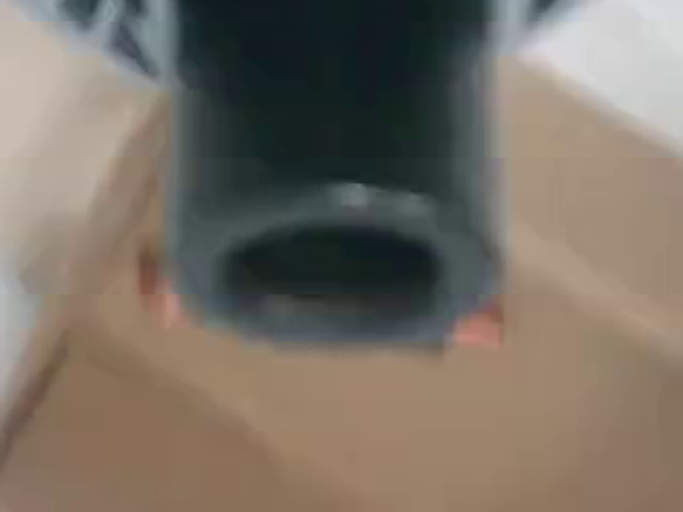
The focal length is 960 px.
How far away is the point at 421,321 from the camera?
4.71 inches

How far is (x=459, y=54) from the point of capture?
0.11 meters

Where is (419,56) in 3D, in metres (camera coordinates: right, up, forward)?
(0.009, 0.022, 0.106)

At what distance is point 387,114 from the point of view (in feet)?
0.34

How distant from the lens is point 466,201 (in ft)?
0.34

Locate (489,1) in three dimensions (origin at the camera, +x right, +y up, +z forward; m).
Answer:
(0.018, 0.031, 0.117)

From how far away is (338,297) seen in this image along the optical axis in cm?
12.2

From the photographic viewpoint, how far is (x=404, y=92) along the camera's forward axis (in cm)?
10.4

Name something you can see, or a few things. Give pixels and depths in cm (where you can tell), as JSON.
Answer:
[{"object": "cardboard box", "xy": [408, 502]}, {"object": "black sleeve", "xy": [327, 33], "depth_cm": 10.5}]

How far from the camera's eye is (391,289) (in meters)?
0.12

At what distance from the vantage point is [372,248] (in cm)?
12.0
